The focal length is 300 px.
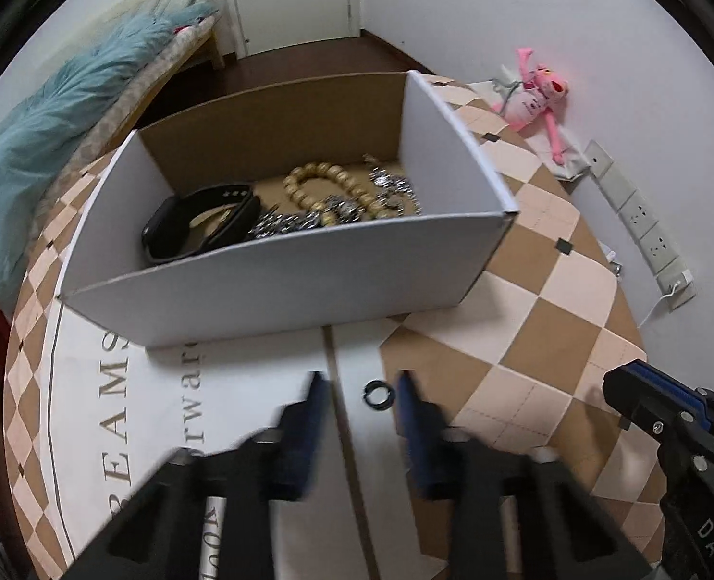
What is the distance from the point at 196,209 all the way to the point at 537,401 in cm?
22.5

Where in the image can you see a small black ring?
(378, 395)

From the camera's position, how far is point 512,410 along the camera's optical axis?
11.8 cm

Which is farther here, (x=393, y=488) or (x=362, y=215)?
(x=362, y=215)

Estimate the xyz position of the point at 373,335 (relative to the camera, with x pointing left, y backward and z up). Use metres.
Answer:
(-0.008, -0.139, -0.022)

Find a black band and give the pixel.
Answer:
(198, 221)

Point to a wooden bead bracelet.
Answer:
(328, 187)

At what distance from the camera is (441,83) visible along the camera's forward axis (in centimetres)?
27.0

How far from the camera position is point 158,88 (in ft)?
2.15

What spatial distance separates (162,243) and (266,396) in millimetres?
104

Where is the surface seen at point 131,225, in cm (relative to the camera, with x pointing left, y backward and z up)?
(12.8, -12.9, 3.8)

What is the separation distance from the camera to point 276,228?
0.16 meters

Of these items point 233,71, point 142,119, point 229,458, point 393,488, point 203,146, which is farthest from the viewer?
point 233,71

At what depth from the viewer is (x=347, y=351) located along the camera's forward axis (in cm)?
13.5

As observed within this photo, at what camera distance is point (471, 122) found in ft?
0.75

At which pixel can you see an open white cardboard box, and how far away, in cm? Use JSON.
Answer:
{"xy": [280, 283], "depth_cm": 9.8}

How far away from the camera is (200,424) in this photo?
0.12 metres

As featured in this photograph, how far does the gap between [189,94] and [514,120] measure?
1767 mm

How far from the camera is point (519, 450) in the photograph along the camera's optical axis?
109 millimetres

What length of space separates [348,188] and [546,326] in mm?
141

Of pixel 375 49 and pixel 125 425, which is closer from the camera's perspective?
pixel 125 425
